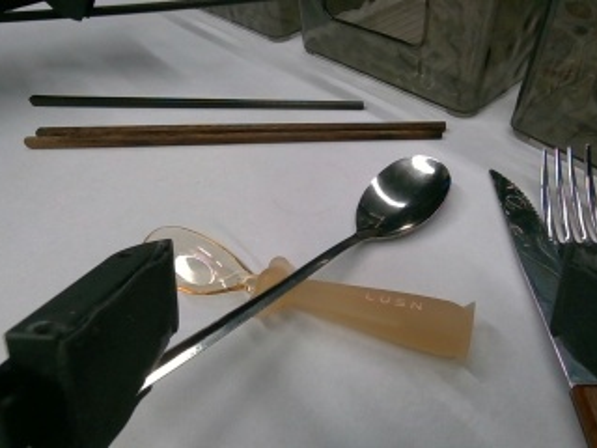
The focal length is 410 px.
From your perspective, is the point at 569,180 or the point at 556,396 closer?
the point at 556,396

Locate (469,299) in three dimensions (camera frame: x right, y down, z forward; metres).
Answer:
(0.064, 0.028, 0.147)

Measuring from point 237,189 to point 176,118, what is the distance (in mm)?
89

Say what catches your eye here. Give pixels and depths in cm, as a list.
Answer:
- spoon (394, 200): 17.8 cm

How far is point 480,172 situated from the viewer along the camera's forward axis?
19.2 centimetres

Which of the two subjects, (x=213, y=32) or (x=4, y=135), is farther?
(x=213, y=32)

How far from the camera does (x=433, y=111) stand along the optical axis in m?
0.23

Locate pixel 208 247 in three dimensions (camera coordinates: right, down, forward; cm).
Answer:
(-4.0, 1.0, 18.3)

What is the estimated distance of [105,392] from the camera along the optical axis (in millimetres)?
63

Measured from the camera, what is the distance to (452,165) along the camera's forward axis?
19.8 cm

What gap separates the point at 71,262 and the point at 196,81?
163 millimetres

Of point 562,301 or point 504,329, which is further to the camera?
point 504,329

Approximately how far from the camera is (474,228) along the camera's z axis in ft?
0.56

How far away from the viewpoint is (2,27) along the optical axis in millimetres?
430

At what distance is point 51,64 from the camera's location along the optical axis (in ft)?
1.16

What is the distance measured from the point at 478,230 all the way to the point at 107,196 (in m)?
0.18

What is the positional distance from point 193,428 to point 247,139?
15.3 centimetres

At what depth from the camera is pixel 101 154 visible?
248 millimetres
